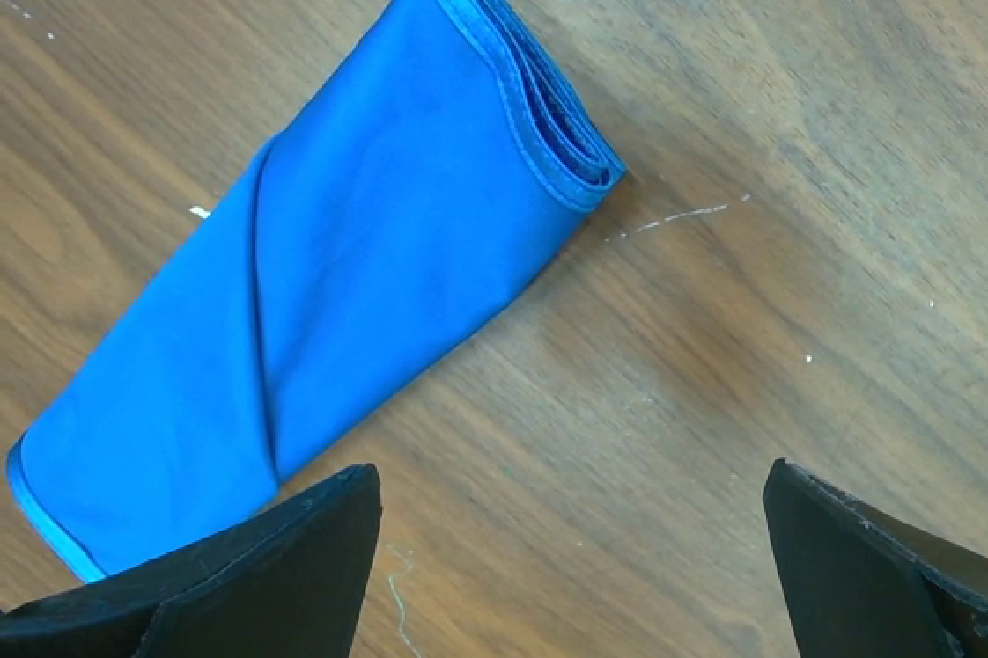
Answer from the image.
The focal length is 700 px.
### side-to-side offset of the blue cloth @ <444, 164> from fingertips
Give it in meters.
0.036 m left

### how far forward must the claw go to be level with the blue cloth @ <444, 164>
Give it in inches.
3.5 in

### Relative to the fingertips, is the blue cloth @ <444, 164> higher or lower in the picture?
higher

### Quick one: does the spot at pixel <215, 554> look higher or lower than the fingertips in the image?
lower

